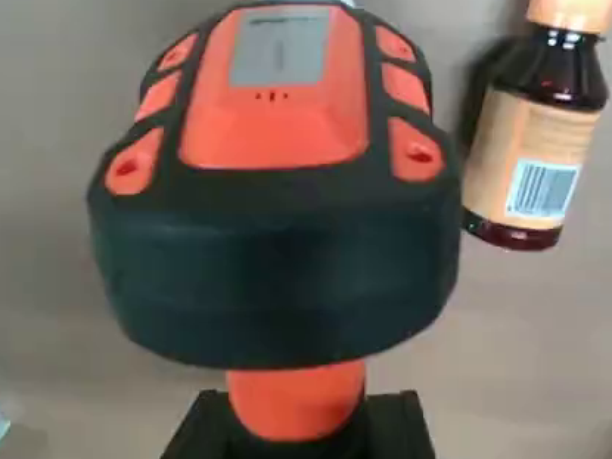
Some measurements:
the brown bottle at (536, 139) depth from viewpoint ... 0.201 metres
depth diff the point at (40, 387) - the barcode scanner at (275, 176) ... 0.259 metres
the point at (39, 291) distance from lens ... 0.307 metres
Euclidean distance the brown bottle at (536, 139) to the point at (115, 275) ... 0.166 metres
the point at (115, 275) camera depth ... 0.082 metres
